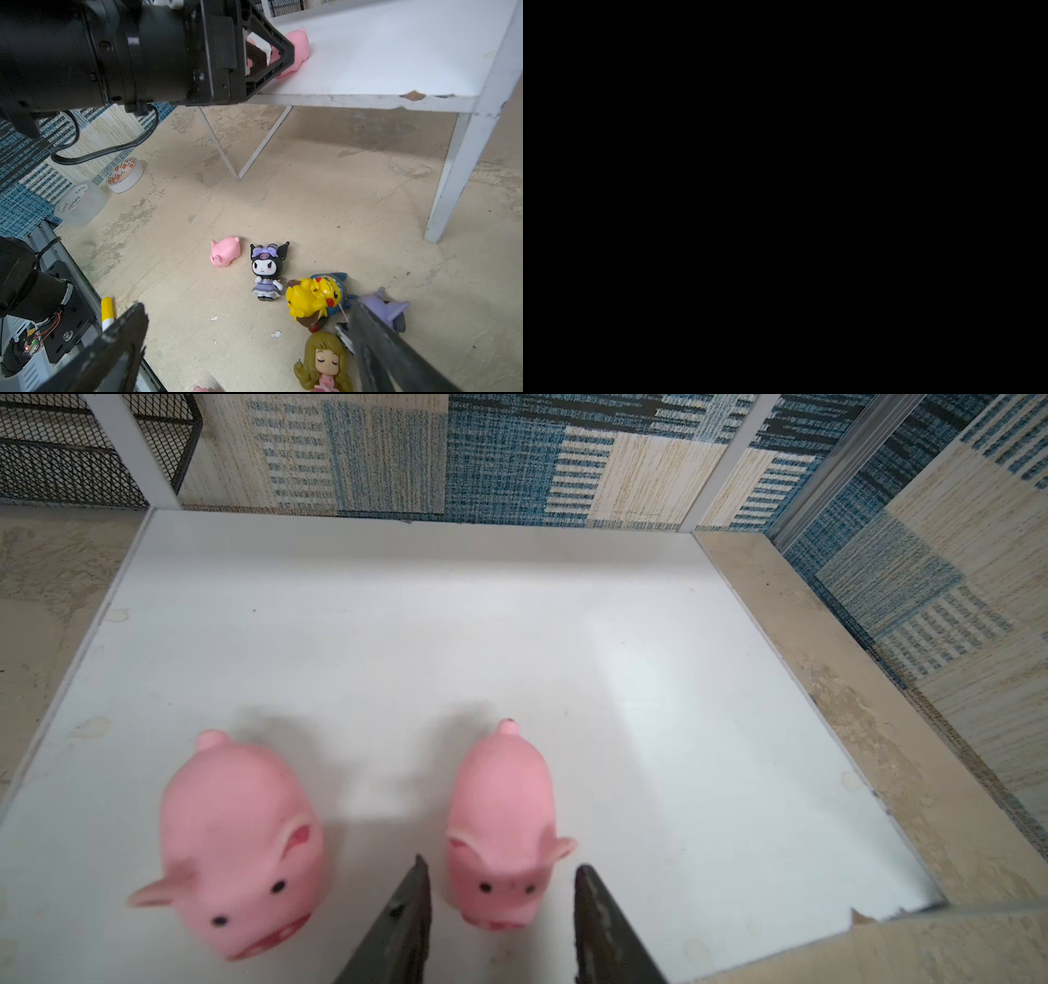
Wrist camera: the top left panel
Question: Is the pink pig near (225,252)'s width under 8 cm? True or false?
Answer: true

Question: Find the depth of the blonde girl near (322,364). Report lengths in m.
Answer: 0.186 m

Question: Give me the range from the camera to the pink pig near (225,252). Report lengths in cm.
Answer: 29.8 cm

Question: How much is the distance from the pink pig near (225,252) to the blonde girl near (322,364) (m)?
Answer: 0.157 m

